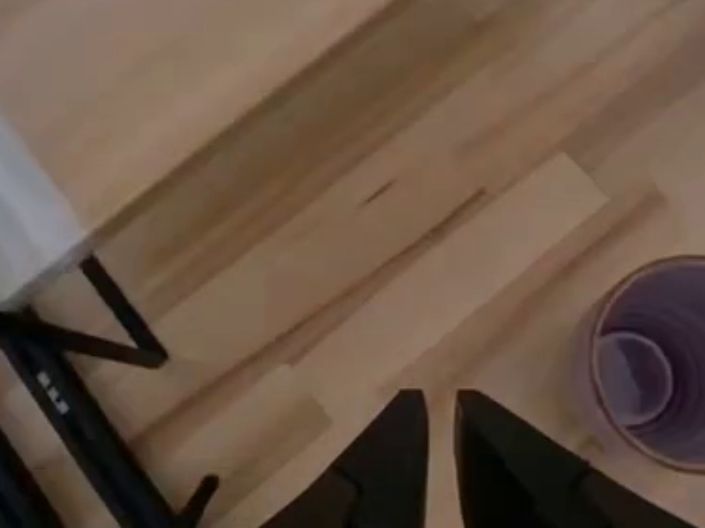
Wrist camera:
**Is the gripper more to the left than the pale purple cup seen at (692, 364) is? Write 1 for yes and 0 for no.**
1

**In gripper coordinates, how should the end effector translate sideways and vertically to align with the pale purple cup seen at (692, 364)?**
It's 14.0cm right and 7.0cm down.

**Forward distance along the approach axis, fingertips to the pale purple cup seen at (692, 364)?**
18.0cm more.

